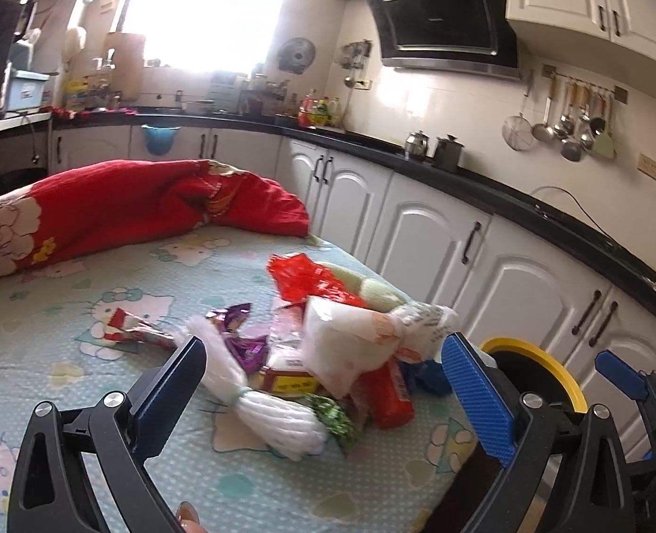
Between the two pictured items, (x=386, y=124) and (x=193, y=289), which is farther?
(x=386, y=124)

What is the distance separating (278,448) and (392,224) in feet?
2.937

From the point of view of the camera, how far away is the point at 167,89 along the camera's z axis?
137.7cm

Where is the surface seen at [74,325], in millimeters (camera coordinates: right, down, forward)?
(-257, 61, 205)

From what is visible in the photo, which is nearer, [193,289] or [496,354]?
[193,289]

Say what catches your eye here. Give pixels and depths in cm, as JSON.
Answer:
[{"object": "bed", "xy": [85, 385], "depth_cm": 16.1}]

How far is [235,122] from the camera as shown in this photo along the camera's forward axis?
130.9 cm

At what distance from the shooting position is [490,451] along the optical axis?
6.3 centimetres

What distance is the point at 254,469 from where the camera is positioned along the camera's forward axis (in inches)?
6.35

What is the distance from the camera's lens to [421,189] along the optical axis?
0.867 meters

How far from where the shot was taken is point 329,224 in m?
1.270

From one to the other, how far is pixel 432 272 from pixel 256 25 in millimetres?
2008

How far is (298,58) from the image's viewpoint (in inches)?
68.06

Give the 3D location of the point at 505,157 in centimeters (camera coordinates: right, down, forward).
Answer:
(81.5, -48.9, 107.0)

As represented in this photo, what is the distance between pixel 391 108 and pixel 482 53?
2.346ft

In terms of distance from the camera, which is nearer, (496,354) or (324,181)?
(496,354)

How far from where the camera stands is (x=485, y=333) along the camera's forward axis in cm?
73.2

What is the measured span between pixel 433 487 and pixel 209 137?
1.525 metres
